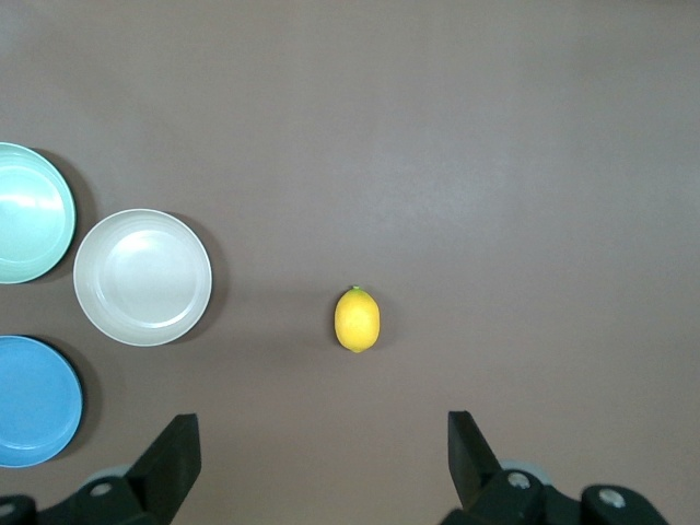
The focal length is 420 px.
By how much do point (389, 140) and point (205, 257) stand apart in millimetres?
318

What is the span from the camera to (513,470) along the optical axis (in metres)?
0.110

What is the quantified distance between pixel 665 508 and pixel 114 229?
36.85 inches

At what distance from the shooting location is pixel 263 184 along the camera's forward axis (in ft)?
2.040

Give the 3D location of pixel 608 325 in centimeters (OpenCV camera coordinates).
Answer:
(38.7, 9.2, 63.4)

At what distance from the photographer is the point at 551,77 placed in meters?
0.613

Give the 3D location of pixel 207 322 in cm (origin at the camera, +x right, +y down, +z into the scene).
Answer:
(-21.8, 8.7, 63.3)

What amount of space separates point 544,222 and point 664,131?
8.69 inches

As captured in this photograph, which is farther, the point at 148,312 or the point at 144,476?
the point at 148,312

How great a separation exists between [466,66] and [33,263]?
69.3cm

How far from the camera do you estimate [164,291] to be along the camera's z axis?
62.5 cm

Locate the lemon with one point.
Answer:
[357, 318]

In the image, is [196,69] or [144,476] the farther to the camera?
[196,69]

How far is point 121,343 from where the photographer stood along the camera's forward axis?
63.6cm

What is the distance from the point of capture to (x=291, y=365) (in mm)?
638

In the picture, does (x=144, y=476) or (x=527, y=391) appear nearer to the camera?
(x=144, y=476)

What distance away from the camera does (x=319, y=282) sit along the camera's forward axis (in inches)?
24.82

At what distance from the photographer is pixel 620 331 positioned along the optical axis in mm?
635
